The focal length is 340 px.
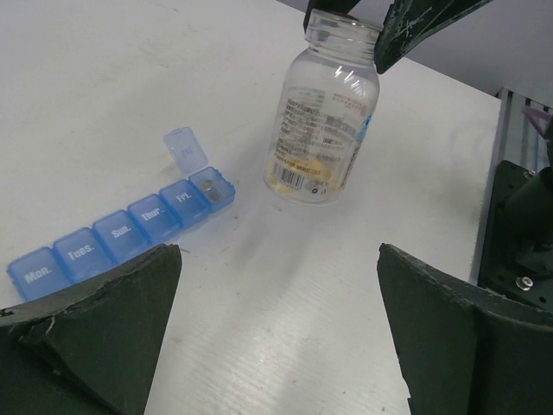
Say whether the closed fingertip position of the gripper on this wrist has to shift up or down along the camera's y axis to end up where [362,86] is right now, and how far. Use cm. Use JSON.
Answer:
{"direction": "up", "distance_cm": 7.6}

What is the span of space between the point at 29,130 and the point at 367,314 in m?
0.357

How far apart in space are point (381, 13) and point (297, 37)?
0.162 m

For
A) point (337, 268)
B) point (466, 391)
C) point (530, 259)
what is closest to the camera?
point (466, 391)

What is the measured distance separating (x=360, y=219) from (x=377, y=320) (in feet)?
0.329

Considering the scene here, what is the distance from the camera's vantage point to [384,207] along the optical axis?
1.145 feet

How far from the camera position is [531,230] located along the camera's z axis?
13.00 inches

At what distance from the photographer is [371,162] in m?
0.386

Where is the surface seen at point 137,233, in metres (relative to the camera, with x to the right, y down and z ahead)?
(-0.106, 0.017, 0.258)

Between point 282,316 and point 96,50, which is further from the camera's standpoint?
point 96,50

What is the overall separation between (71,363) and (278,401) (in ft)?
0.609

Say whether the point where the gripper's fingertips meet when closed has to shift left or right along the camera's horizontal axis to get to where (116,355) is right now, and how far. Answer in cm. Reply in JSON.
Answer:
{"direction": "left", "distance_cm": 4.5}

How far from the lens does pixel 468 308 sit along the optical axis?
7.9 centimetres

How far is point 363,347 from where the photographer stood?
0.850 feet

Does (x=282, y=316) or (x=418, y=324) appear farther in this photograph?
(x=282, y=316)

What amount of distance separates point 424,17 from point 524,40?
0.505 m

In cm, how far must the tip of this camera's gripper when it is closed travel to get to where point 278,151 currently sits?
6.2

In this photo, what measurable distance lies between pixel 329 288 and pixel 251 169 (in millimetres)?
143

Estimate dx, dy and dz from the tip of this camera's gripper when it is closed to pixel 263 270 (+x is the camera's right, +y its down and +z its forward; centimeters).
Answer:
(-1.1, 3.1, 13.3)

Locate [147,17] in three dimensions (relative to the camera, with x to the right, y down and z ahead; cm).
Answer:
(-18.8, -28.0, 48.6)

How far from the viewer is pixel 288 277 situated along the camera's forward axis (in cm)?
28.3

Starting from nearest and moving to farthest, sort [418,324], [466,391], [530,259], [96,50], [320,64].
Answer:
[466,391] → [418,324] → [320,64] → [530,259] → [96,50]

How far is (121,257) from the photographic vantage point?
0.247 meters

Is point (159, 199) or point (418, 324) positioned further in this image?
point (159, 199)

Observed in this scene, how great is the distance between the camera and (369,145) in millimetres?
403

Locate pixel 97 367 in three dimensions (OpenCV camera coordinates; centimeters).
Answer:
(-4.5, 4.0, 8.5)

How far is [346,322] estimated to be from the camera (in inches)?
10.58
